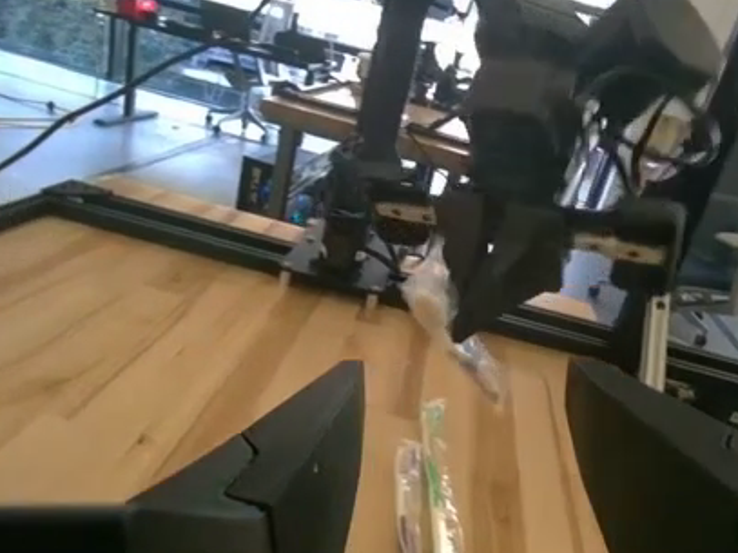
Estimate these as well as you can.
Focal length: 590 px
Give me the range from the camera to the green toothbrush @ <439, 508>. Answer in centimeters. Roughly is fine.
42 cm

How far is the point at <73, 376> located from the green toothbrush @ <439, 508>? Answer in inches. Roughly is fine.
12 in

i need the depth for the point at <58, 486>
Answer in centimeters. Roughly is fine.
38 cm

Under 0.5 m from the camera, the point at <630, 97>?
Yes

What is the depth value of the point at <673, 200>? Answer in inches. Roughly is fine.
24 in

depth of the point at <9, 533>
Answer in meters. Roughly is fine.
0.04 m

